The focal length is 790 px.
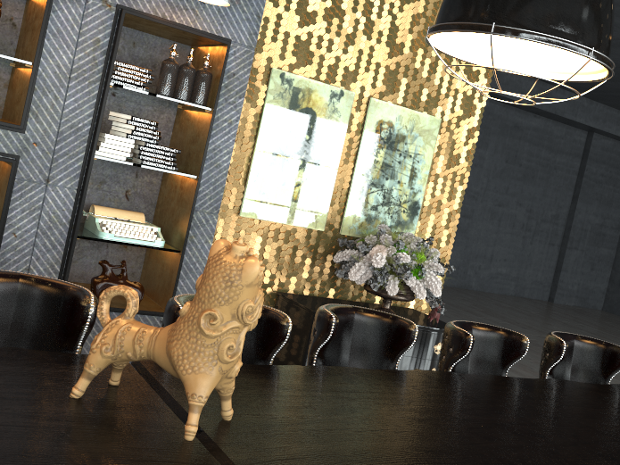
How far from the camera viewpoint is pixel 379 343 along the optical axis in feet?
11.9

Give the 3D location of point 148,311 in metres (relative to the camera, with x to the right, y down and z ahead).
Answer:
(-1.02, 0.50, 5.12)

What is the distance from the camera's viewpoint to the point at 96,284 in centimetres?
498

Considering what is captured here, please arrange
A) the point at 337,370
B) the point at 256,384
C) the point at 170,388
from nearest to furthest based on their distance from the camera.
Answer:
the point at 170,388 → the point at 256,384 → the point at 337,370

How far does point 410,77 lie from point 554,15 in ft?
13.0

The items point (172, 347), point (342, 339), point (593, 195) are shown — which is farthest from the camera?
point (593, 195)

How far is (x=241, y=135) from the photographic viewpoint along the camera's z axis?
18.3 ft

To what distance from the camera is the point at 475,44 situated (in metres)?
2.80

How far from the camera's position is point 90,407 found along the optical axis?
2146 millimetres

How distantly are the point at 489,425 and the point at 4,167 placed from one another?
10.8 ft

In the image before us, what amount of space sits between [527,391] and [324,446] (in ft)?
5.11

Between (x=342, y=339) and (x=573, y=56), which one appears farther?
(x=342, y=339)

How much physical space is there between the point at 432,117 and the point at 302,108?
3.90 feet

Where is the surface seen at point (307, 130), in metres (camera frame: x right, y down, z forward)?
(-0.02, -0.74, 5.78)

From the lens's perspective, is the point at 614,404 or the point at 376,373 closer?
the point at 376,373

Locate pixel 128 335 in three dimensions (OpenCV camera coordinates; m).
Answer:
(-0.50, 0.28, 2.20)

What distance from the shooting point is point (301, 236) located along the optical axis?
594 cm

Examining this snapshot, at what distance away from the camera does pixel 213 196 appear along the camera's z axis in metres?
5.26

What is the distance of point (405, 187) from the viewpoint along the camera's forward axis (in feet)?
20.7

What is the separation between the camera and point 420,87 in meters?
6.24

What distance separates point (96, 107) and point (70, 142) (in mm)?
257

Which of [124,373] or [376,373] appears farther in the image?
[376,373]

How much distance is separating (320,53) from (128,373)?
3.73 metres
